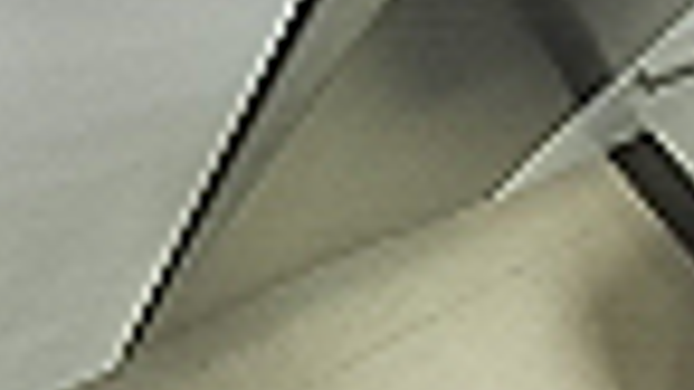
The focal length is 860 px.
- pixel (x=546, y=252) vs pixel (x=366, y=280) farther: pixel (x=546, y=252)
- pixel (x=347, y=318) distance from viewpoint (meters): 1.20
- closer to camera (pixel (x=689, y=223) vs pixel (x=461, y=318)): pixel (x=461, y=318)
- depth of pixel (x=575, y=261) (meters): 1.48
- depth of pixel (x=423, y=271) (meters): 1.31
